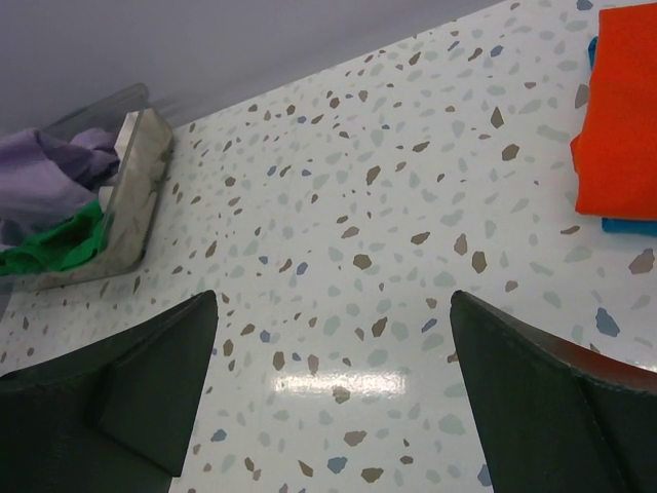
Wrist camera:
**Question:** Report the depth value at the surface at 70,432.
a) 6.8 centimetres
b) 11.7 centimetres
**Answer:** a) 6.8 centimetres

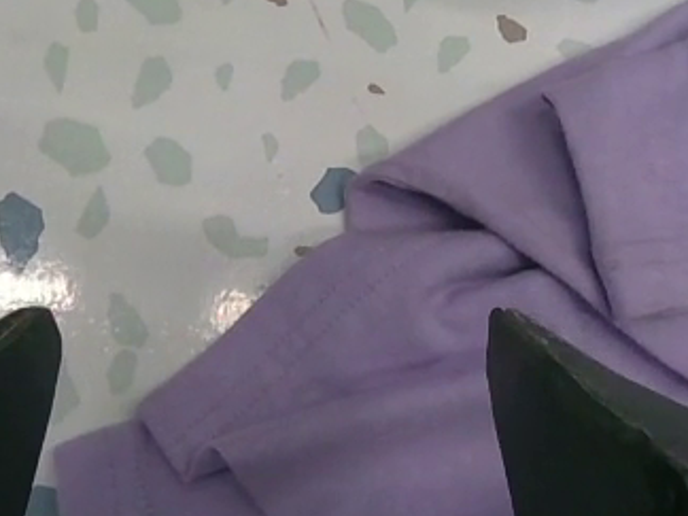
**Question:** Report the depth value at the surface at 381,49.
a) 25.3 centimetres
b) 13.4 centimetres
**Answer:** a) 25.3 centimetres

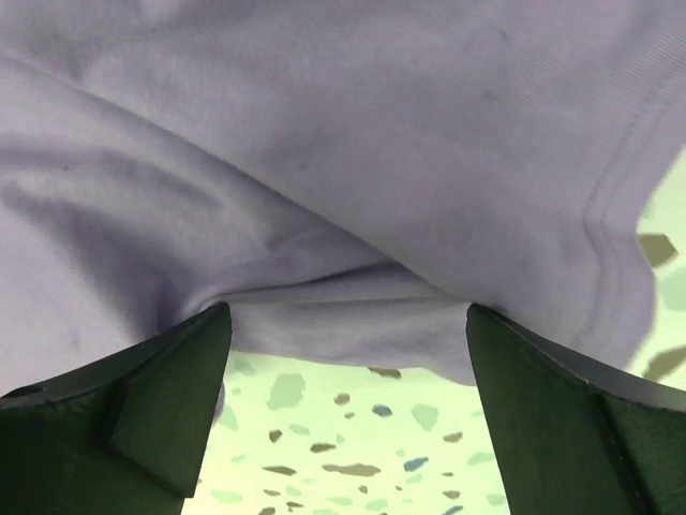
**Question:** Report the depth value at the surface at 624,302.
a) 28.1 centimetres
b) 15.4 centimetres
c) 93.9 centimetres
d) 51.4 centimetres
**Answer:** b) 15.4 centimetres

